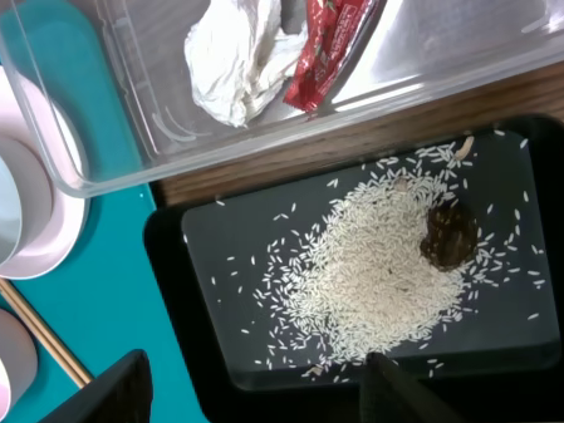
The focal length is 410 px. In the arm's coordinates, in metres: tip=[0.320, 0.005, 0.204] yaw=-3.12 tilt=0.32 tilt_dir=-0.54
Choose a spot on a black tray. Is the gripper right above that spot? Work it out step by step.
Black tray: at (524, 374)
Where the gripper would land: (335, 200)
Error right in the picture: about 0.137 m
Error up in the picture: about -0.115 m
Picture right, in the arm's axes = (cos(yaw), sin(yaw)) = (cos(-3.12), sin(-3.12)) = (-1.000, -0.022)
Picture up, in the arm's axes = (-sin(yaw), cos(yaw)) = (0.022, -1.000)
Move = error right * picture right + error up * picture up = 0.137 * (-1.000, -0.022) + (-0.115) * (0.022, -1.000) = (-0.140, 0.112) m
New position = tip + move = (0.320, 0.005) + (-0.140, 0.112) = (0.180, 0.117) m
Distance to move = sqrt((-0.140)^2 + 0.112^2) = 0.179 m
Lined up (within 0.02 m)? 0.179 >= 0.02, so no
